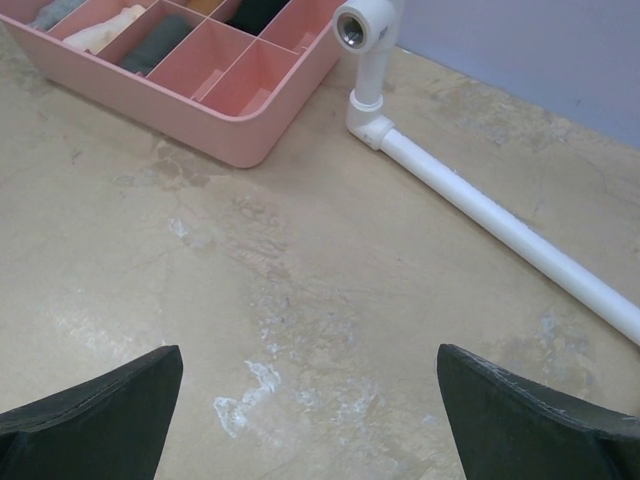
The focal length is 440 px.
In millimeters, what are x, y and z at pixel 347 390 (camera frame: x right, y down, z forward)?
(22, 121, 348)

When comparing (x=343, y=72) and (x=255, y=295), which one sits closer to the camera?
(x=255, y=295)

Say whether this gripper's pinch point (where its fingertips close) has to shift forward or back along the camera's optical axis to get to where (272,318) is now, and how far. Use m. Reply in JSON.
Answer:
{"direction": "forward", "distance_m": 0.226}

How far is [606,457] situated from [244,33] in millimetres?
456

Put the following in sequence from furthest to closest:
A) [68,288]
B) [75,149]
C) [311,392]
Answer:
[75,149]
[68,288]
[311,392]

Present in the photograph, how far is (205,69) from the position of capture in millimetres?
478

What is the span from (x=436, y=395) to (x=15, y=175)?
44.3cm

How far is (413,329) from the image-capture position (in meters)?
0.375

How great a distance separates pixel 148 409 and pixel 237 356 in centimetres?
24.9

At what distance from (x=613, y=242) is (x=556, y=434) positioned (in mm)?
433

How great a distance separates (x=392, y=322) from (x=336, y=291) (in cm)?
5.5

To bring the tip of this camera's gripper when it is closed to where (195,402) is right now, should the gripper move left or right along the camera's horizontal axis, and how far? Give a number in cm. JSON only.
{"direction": "left", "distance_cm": 9.4}

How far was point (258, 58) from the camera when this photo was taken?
448 mm

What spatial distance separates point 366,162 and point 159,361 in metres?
0.365

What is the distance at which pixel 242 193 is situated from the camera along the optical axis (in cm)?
42.8

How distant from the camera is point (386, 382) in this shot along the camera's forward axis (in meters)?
0.352

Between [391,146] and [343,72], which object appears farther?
[343,72]

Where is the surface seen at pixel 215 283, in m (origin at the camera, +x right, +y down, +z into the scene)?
(-0.092, 0.039, 0.383)

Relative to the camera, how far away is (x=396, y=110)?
19.39 inches

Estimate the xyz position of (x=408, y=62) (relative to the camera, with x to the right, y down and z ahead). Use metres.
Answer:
(0.107, -0.216, 0.530)

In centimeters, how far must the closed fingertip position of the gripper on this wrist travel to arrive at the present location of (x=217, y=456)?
22.6

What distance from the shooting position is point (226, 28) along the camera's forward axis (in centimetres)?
43.9

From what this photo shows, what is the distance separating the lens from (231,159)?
421 millimetres

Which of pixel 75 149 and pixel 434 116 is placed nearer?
pixel 75 149

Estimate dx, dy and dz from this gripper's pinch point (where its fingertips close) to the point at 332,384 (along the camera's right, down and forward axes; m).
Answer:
(0.014, 0.079, 0.203)

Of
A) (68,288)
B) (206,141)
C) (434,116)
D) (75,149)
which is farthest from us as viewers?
(434,116)

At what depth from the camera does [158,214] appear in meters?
0.411
